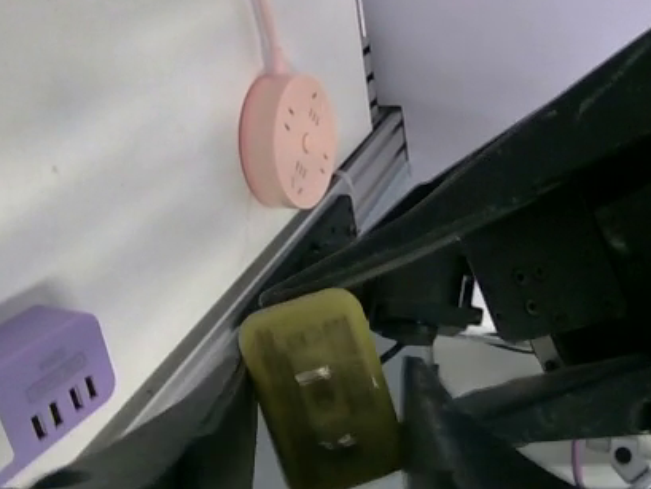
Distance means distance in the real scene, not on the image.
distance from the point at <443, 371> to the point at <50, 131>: 808 mm
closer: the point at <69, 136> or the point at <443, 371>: The point at <69, 136>
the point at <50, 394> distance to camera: 273 mm
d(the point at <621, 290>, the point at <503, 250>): 38 mm
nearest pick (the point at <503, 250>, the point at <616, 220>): The point at <616, 220>
